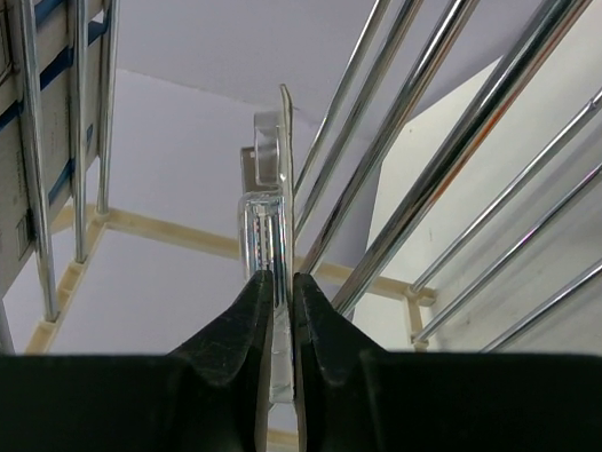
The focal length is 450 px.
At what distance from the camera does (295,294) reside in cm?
11.9

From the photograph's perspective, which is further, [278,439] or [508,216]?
[508,216]

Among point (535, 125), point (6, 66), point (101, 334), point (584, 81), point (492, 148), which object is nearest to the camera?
point (6, 66)

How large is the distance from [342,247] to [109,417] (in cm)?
72.9

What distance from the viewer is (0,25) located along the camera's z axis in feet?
0.560

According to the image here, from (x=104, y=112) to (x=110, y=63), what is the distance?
0.137 feet

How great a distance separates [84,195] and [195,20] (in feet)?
1.025

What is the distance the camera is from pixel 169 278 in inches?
26.56

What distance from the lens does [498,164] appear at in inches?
17.14

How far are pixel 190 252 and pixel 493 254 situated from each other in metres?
0.442

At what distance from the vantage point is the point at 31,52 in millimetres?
184

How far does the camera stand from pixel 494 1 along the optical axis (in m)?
0.419

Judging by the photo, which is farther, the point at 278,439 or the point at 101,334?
the point at 101,334

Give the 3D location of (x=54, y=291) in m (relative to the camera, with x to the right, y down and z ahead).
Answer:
(-0.173, 0.046, 0.309)

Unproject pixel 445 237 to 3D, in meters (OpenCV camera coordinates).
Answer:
(0.156, 0.012, 0.493)

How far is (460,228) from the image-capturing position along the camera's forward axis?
1.540 ft

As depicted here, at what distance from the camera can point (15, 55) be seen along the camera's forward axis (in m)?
0.183
